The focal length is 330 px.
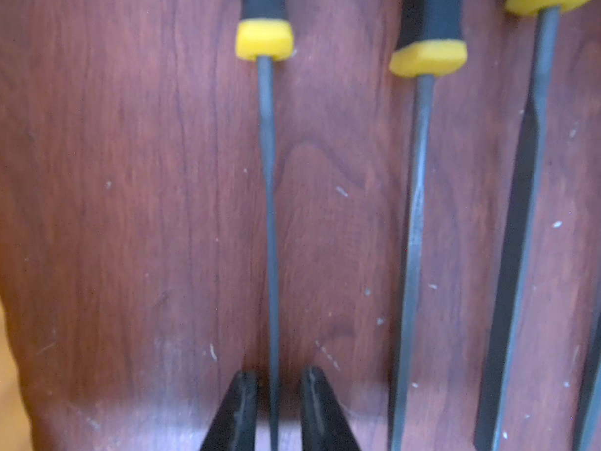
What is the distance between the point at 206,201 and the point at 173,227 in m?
0.011

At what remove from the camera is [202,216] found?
86 millimetres

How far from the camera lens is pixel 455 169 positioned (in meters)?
0.091

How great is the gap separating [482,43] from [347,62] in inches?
1.37

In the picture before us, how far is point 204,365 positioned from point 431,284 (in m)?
0.068

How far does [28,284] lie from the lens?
85mm

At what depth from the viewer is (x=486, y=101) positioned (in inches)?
3.45

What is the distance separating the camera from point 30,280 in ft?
0.279

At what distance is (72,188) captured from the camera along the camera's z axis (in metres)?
0.081

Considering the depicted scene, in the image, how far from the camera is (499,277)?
0.099 metres

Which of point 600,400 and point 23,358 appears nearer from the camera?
point 23,358

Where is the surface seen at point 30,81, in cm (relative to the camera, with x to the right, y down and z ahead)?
(-6.5, -3.2, 7.4)

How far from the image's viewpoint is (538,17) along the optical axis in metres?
0.077

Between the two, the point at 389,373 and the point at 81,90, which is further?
the point at 389,373

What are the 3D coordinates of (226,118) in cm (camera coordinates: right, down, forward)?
(-1.9, -2.5, 8.1)

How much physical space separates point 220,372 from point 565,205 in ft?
0.349

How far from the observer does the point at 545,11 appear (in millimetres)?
76

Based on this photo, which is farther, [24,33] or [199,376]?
[199,376]

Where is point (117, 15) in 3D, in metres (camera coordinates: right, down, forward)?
(-0.043, -0.046, 0.073)

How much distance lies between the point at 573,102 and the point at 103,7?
12.1 cm

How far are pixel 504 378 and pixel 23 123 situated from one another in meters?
0.144
